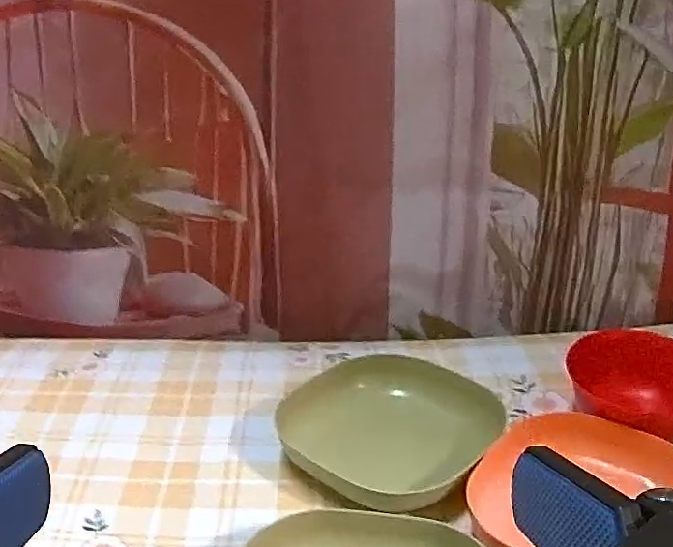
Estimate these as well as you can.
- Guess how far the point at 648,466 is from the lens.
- 0.457 meters.
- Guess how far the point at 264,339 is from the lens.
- 0.764 meters.
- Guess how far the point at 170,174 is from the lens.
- 0.676 meters.
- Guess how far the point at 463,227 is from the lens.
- 0.702 meters.
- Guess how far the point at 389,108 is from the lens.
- 0.651 meters.
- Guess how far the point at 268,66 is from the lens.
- 0.631 meters.
